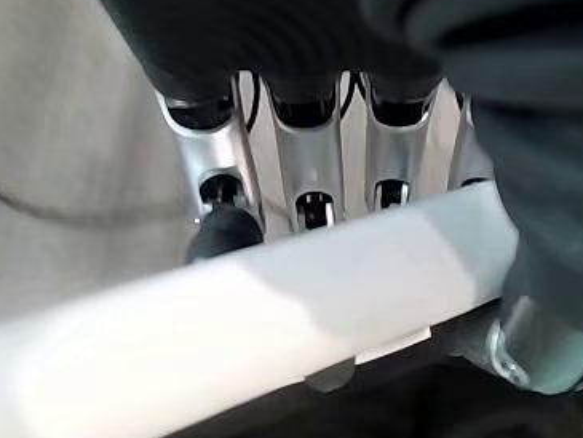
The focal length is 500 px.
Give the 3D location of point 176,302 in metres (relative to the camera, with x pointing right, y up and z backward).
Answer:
(-0.020, -0.015, -0.089)

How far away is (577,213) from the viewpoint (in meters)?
0.062

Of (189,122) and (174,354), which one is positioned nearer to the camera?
(174,354)

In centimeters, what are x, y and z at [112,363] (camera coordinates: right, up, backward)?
(-3.0, -2.5, -8.8)

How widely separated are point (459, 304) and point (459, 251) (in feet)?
0.034

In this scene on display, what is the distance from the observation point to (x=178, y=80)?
116 mm

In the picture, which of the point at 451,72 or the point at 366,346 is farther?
the point at 366,346

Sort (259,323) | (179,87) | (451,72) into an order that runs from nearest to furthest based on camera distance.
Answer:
(451,72), (259,323), (179,87)

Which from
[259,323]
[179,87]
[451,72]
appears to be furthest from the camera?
[179,87]

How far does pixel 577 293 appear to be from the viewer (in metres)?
0.075

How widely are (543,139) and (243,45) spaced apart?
5.1cm

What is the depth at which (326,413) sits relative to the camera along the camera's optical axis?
5.62 inches

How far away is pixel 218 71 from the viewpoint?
0.102 meters

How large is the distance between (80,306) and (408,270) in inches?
2.32

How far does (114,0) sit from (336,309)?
6.6 centimetres

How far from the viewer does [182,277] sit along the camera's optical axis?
9.1 cm

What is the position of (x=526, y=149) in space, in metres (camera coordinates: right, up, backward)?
(0.030, 0.009, -0.062)

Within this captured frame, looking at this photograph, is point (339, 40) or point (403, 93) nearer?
point (339, 40)

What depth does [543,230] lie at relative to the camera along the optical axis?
0.228 ft

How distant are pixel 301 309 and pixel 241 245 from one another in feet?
0.145

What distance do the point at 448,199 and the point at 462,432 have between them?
88 mm

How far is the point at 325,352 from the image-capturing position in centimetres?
9.0

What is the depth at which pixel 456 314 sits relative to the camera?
0.094 m
